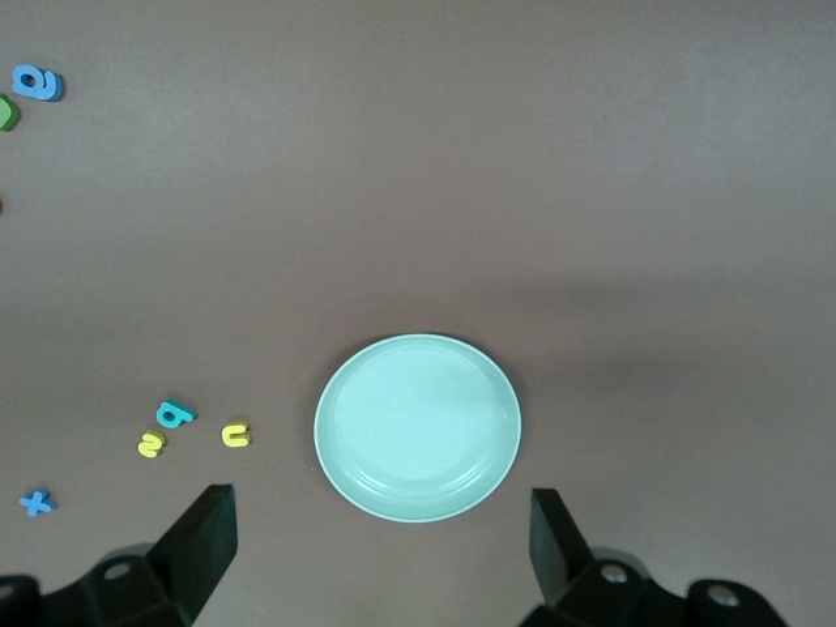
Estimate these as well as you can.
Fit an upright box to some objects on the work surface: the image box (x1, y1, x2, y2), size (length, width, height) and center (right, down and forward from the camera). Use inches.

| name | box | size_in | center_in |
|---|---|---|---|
| turquoise plate | [315, 334, 521, 522] | [7.6, 7.5, 0.8] | [0.0, 4.5, 19.6] |

